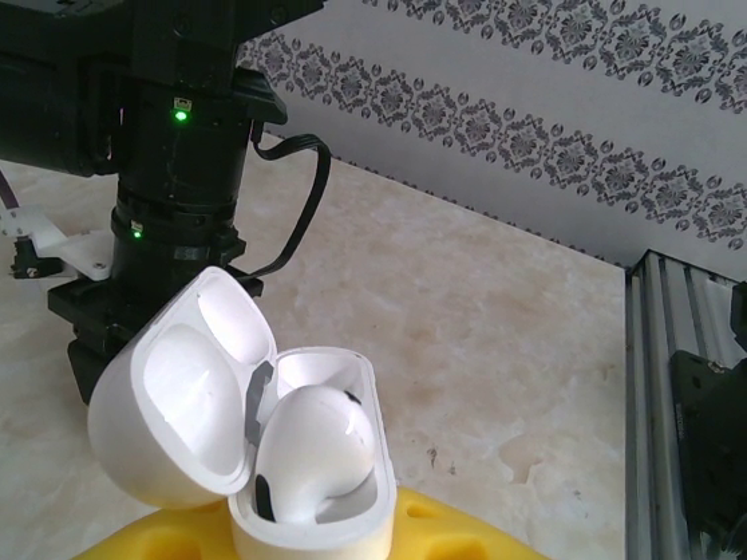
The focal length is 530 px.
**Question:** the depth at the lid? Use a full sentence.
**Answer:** The photo places the lid at a depth of 6.4 centimetres.

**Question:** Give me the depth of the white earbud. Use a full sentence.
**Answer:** The white earbud appears at a camera distance of 6.4 centimetres.

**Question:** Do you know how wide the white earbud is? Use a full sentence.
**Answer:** To grasp the white earbud, the gripper must open about 1.5 centimetres.

